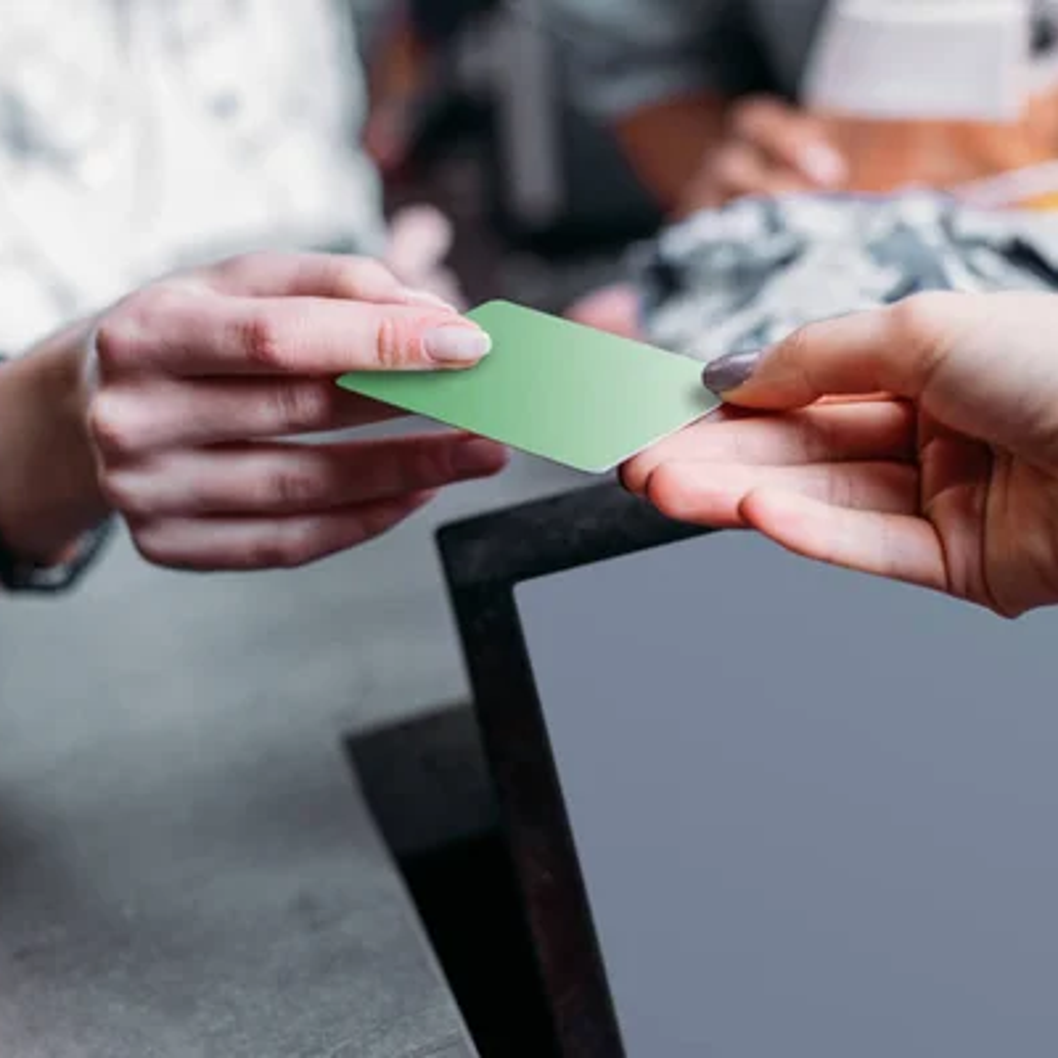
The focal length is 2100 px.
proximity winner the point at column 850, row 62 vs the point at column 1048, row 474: the point at column 1048, row 474
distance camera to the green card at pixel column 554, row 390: 51.9 cm
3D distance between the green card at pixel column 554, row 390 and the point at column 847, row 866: 13.9 cm
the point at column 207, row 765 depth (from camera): 62.7 cm
